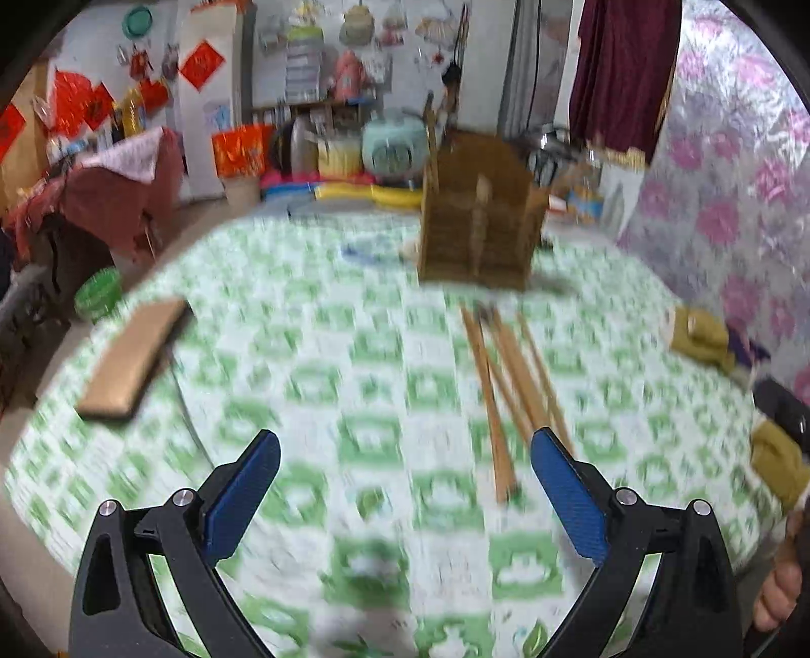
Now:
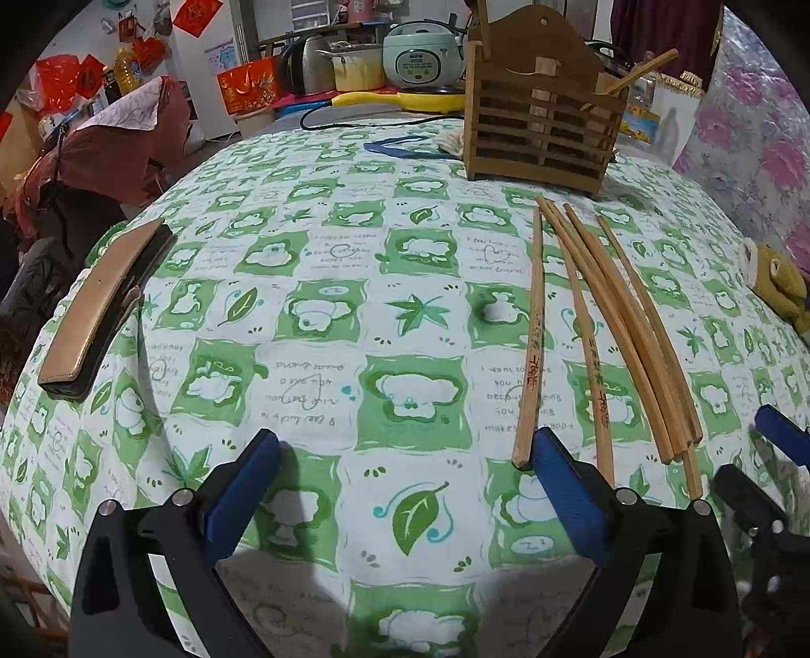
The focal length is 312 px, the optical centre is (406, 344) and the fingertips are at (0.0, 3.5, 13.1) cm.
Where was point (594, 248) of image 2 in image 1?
[506, 339]
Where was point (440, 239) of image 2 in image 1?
[392, 338]
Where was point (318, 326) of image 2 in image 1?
[312, 395]
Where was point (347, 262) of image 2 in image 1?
[329, 353]
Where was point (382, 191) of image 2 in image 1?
[354, 297]
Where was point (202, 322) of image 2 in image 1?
[229, 386]
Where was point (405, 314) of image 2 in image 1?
[367, 389]
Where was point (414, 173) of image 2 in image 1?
[378, 281]
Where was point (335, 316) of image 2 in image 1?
[323, 390]
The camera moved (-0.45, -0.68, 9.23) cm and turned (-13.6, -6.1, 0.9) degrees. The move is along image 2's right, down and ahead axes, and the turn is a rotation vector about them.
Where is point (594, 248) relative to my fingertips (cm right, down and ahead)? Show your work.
Match in image 1: (506, 339)
Lens distortion: too large to triangulate
Depth ≈ 18.9 cm
Right of the camera ≈ 13.7 cm
Down from the camera ≈ -7.0 cm
Offset = (right, down, depth) − fingertips = (13.7, -7.0, 18.9) − (0.0, 3.5, 13.1) = (13.7, -10.5, 5.8) cm
Between the fingers? no
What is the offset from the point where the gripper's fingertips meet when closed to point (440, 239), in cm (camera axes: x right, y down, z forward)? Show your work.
Match in image 1: (392, 338)
Lens distortion: too large to triangulate
Depth ≈ 19.0 cm
Right of the camera ≈ 2.2 cm
Down from the camera ≈ -6.7 cm
Offset = (right, down, depth) − fingertips = (2.2, -6.7, 19.0) − (0.0, 3.5, 13.1) = (2.2, -10.2, 5.9) cm
Between the fingers? no
